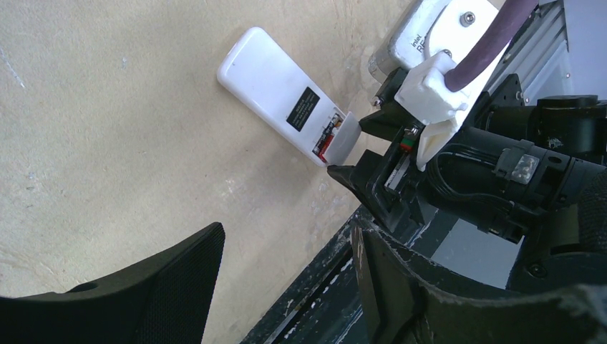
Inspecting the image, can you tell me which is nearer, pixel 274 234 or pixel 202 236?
pixel 202 236

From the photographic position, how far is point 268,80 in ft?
0.807

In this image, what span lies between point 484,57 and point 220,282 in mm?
251

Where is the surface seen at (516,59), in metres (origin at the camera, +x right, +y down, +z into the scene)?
(0.335, -0.185, 0.489)

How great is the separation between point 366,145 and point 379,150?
2.4cm

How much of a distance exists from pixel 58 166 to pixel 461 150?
25.1 cm

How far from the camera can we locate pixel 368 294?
4.67 inches

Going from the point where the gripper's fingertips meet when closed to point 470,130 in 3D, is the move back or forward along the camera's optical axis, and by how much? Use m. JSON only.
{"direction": "forward", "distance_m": 0.036}

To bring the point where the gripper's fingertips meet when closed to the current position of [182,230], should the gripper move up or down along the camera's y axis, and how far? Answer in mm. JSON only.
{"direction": "down", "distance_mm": 20}

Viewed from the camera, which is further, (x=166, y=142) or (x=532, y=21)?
(x=532, y=21)

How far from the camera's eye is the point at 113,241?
217 mm

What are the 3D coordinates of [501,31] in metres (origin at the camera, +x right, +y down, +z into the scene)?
(0.066, -0.049, 0.104)

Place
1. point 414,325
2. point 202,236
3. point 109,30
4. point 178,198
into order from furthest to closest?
1. point 178,198
2. point 109,30
3. point 202,236
4. point 414,325

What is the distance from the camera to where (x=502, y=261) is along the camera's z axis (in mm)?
551

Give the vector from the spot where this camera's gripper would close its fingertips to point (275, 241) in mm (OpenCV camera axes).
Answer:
(-23, 39, 144)

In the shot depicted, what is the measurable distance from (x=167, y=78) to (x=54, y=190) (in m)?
0.104

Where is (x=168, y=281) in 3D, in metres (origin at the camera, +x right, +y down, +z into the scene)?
(-0.039, 0.030, 0.085)

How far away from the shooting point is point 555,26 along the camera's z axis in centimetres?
54.3

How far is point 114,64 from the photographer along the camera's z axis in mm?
203

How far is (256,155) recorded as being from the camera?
26.9 centimetres

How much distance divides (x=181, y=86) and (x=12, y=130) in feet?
0.334

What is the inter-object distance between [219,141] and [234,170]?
1.07 inches

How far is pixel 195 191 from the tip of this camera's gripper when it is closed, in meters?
0.127

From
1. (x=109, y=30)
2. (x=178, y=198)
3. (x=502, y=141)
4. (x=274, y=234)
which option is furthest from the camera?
(x=274, y=234)

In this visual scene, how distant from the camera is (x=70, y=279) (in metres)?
0.207

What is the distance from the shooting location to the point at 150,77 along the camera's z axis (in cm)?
21.6

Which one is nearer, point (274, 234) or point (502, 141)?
point (502, 141)
